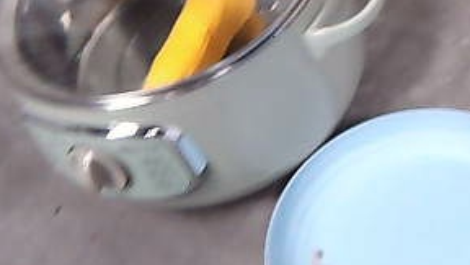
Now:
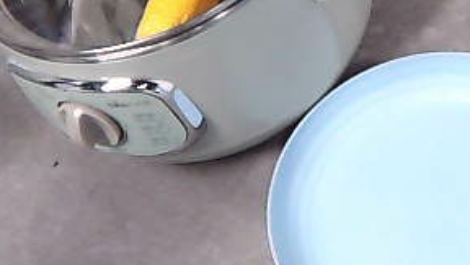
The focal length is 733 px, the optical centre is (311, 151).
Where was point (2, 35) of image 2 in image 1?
[17, 84]
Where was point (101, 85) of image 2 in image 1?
[112, 132]
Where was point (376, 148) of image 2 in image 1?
[367, 197]
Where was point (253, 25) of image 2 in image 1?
[258, 78]
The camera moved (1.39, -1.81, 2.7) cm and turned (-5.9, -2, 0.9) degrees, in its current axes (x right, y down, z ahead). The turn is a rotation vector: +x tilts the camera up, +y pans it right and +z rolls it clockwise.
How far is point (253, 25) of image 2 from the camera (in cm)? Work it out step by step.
Match in image 1: (258, 78)
Lens distortion: small
Corrected for the turn = (258, 78) rotated by (5.9, 2, -0.9) degrees = (281, 2)
Disparity in x = 281 - 253 = 28 px
Pixels from centre = 281 - 311 = -30 px
Depth = (focal length · move right - pixels from centre · move ahead) / disparity = (733 · 1.39 - (-30) · 2.7) / 28 = (1018.87 - (-81)) / 28 = 1099.87 / 28 = 39.3 cm
